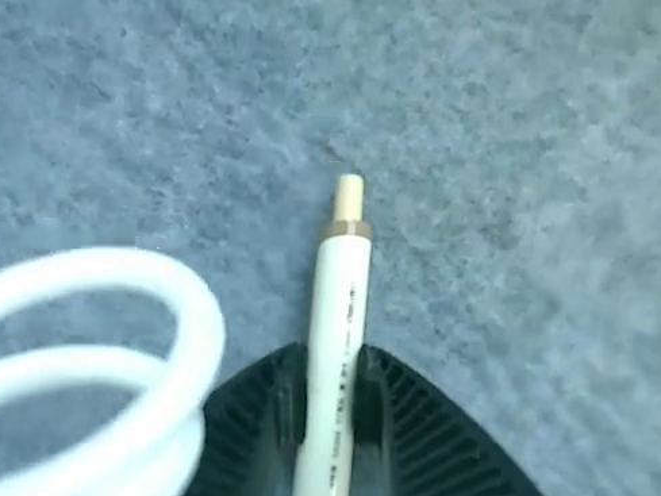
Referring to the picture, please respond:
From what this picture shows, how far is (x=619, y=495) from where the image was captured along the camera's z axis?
113 millimetres

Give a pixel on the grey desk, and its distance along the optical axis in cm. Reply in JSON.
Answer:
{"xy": [568, 127], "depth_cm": 12.3}

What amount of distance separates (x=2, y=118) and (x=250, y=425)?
0.093 metres

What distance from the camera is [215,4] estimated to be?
0.138 metres

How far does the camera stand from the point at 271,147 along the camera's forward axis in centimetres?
13.2

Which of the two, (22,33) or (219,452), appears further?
(22,33)

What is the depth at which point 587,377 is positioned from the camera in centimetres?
11.6

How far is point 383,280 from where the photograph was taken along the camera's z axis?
12.4 centimetres

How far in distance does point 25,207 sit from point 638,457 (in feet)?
0.448

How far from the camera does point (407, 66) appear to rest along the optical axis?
0.129 meters

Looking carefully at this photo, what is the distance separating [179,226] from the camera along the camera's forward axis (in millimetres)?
132

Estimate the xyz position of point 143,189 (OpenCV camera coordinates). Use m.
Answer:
(-0.040, -0.013, 0.134)

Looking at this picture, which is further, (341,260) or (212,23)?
(212,23)

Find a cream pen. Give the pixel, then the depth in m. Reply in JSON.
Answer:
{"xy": [345, 276], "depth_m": 0.115}

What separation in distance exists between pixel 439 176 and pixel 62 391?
0.091 meters

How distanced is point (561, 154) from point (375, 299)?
0.048 metres

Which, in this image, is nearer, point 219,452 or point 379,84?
point 219,452

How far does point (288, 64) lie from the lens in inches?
5.25

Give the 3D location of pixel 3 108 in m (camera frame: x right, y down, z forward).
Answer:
(-0.073, -0.031, 0.142)
